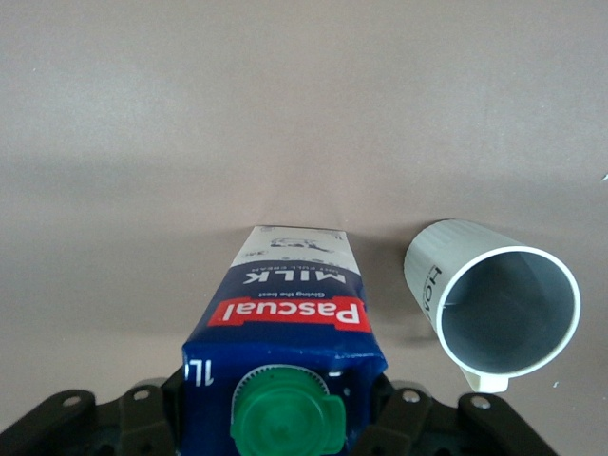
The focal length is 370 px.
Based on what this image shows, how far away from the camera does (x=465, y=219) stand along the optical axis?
0.972 ft

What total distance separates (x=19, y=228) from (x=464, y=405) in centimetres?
35.5

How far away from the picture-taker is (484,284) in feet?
0.969

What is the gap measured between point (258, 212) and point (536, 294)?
0.207 m

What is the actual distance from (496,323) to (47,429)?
10.46 inches

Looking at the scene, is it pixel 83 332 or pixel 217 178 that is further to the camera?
pixel 83 332

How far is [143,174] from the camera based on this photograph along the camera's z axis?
0.295m

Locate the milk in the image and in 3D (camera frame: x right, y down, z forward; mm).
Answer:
[286, 332], at (-7, 35, 128)

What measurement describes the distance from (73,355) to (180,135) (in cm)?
22.5

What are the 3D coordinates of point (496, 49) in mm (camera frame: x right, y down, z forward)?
(139, -134, 268)

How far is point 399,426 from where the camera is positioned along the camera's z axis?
95 millimetres

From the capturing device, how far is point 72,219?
0.305 m

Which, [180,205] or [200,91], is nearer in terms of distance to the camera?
[200,91]

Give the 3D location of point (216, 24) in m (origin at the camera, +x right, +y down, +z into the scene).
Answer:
(-0.067, -0.153, 0.269)

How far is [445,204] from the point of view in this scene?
0.965 ft

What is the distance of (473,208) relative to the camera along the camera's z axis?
294 mm

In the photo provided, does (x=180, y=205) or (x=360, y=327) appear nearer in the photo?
(x=360, y=327)

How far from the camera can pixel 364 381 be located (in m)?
0.123
